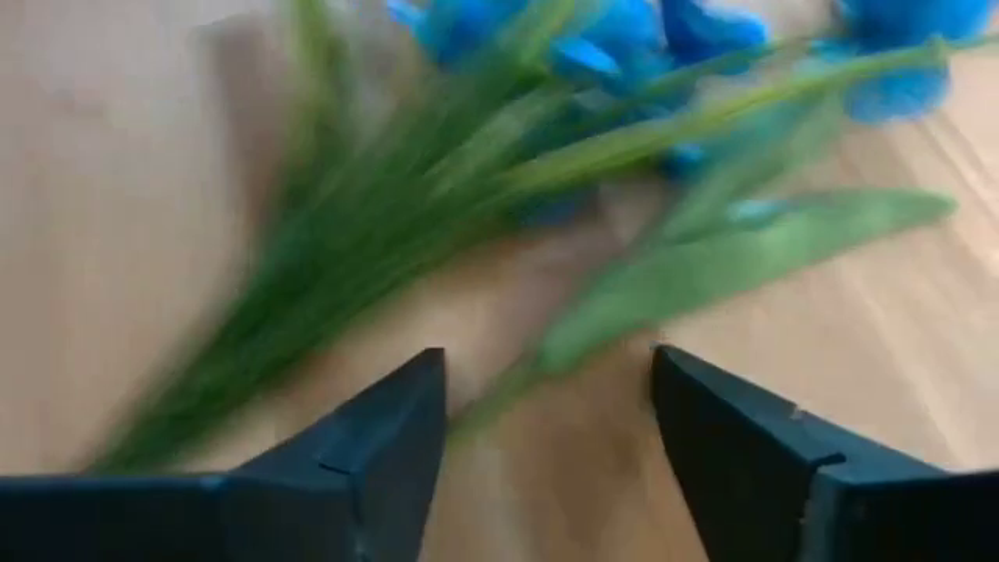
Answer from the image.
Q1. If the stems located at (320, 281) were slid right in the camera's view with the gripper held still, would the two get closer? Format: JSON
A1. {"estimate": "yes"}

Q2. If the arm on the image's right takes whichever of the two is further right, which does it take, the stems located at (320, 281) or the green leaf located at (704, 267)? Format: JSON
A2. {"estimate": "the green leaf"}

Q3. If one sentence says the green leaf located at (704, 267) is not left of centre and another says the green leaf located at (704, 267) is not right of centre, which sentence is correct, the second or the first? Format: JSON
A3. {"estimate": "the first"}

